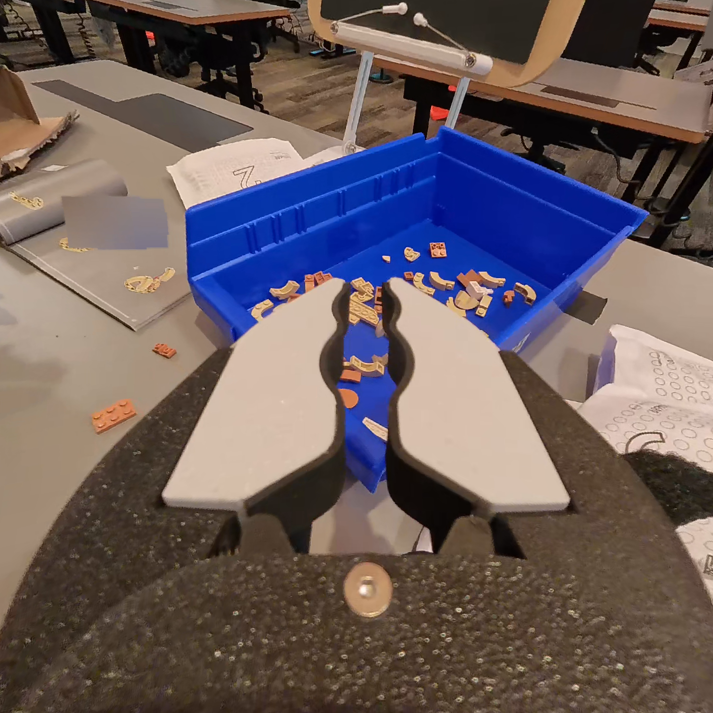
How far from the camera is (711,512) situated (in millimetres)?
111

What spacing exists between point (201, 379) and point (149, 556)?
0.036m

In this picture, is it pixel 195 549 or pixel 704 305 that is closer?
pixel 195 549

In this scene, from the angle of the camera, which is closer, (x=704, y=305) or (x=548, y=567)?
(x=548, y=567)

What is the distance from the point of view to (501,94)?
1331mm

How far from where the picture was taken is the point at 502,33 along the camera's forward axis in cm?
35.5

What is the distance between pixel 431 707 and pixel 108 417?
0.288 meters

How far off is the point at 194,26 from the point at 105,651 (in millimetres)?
2978

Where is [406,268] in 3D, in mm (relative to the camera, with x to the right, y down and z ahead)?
(51, -92, 396)

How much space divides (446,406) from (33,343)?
1.169 ft

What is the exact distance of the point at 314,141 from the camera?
23.98 inches

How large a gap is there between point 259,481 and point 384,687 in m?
0.033

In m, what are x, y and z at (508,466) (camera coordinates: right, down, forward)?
(0.026, 0.018, 0.071)

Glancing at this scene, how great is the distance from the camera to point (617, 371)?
273mm

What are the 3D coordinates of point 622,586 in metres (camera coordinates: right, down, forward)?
(0.036, 0.030, 0.057)

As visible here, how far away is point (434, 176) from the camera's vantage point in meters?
0.419

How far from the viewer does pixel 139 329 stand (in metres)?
0.332

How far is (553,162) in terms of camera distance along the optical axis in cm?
230.3

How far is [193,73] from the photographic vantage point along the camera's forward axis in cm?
322.3

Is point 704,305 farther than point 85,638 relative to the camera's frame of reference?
Yes
